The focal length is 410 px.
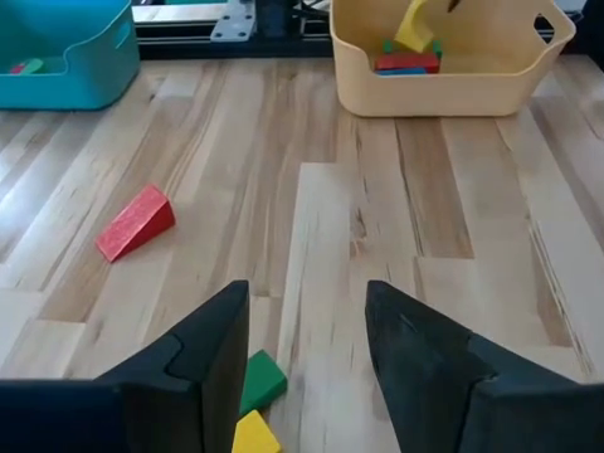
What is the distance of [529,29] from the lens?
424mm

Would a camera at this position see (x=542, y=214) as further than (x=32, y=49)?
No

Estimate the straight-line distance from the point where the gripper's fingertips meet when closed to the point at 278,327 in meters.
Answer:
0.16

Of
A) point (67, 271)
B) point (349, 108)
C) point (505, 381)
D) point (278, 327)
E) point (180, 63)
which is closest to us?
point (505, 381)

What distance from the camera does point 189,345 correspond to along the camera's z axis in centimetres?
6.7

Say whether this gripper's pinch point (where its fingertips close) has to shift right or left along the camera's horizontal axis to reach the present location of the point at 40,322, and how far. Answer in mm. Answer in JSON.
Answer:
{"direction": "left", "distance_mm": 183}

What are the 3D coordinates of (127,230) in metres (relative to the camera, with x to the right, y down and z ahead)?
(-0.135, 0.003, 0.307)

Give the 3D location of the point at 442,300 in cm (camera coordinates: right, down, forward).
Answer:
(9.2, 4.9, 27.6)

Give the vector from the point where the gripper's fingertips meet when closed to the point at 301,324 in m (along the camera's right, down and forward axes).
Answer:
(-0.003, 0.043, 0.155)

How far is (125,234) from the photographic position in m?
0.31

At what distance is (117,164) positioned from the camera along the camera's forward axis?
382mm

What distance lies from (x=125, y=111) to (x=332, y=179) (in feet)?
0.84

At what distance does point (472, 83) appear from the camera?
375 millimetres

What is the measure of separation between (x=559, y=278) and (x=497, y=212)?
67 mm

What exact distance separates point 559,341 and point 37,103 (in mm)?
530

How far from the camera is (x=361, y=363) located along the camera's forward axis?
24.8 centimetres

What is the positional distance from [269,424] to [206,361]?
185mm

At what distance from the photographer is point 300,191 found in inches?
13.75

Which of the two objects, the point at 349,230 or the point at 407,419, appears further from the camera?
the point at 349,230

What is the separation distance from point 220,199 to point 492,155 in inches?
9.60

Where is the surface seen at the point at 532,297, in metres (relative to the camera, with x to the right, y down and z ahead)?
(0.151, 0.047, 0.276)

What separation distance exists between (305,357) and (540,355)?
140 millimetres

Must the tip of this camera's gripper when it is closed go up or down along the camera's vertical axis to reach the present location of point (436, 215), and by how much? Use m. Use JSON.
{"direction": "up", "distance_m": 0.028}

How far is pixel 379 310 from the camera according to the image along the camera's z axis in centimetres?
9.5

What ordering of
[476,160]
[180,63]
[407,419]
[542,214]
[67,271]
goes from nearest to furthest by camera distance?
[407,419], [67,271], [542,214], [476,160], [180,63]

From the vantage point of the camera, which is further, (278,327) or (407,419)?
(278,327)

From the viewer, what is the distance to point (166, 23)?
1.821 ft
